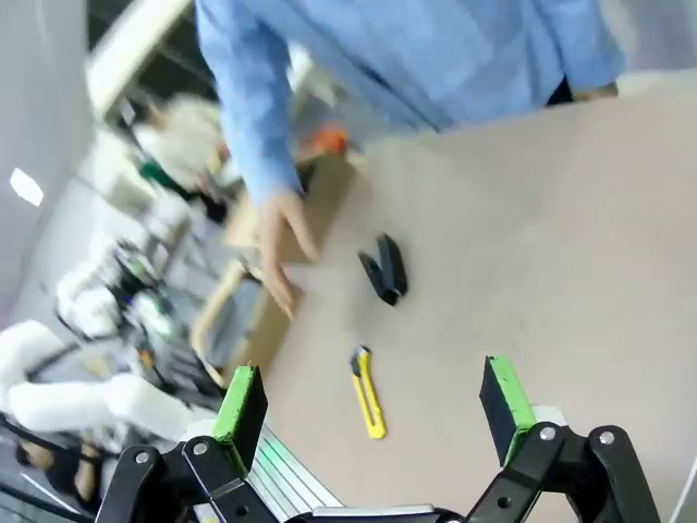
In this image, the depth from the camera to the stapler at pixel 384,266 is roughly 58 centimeters.
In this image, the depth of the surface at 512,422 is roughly 10 centimeters.
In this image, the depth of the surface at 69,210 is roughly 502 centimeters.
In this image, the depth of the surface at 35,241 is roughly 465 centimeters.
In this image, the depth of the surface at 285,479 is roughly 58 centimeters.
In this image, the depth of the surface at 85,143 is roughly 516 centimeters.
